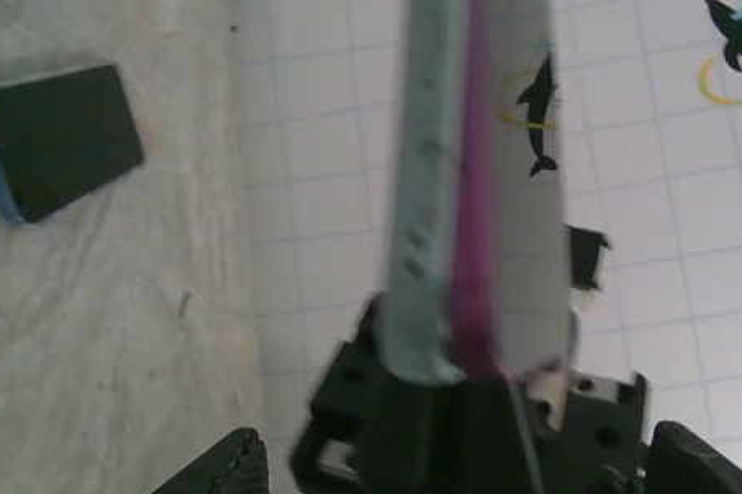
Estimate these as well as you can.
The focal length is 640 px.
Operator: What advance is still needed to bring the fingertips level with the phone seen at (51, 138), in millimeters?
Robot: About 267 millimeters
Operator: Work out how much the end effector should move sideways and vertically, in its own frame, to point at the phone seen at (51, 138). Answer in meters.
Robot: Left by 0.222 meters, down by 0.039 meters
